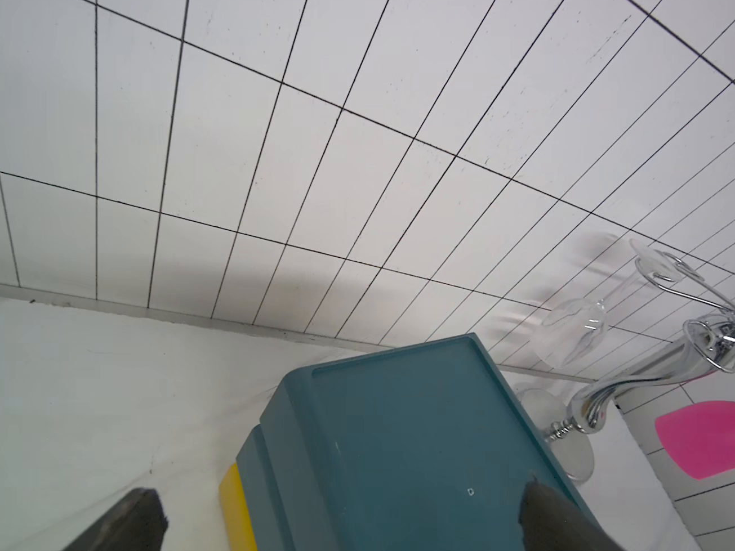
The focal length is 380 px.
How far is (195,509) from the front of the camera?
0.34 meters

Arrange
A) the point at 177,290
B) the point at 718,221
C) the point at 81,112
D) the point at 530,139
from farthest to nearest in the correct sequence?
the point at 718,221
the point at 177,290
the point at 530,139
the point at 81,112

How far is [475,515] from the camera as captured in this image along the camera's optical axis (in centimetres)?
23.2

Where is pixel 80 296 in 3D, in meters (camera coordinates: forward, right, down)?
(0.412, -0.341, 0.023)

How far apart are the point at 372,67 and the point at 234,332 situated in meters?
0.34

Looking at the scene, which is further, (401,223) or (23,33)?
(401,223)

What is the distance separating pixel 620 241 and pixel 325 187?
0.42 meters

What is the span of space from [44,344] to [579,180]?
0.61m

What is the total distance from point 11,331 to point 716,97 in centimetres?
75.6

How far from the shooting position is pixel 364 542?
192 millimetres

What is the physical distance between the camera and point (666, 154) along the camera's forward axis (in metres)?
0.46

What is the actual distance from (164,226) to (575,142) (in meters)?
0.44

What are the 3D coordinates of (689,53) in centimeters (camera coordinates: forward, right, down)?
(38.9, 29.1, -19.1)

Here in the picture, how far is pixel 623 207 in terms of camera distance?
0.51 m

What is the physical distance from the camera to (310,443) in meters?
0.22

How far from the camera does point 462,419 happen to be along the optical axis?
0.907 feet

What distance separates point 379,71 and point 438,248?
0.721 ft

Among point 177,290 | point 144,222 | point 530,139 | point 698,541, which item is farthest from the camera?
point 698,541

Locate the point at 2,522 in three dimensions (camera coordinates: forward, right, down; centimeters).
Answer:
(26.6, -29.2, 18.4)

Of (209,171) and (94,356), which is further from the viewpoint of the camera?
(94,356)

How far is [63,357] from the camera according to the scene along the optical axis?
0.36 meters

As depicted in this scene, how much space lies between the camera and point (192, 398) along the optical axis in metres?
0.40

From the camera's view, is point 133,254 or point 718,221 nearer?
point 133,254
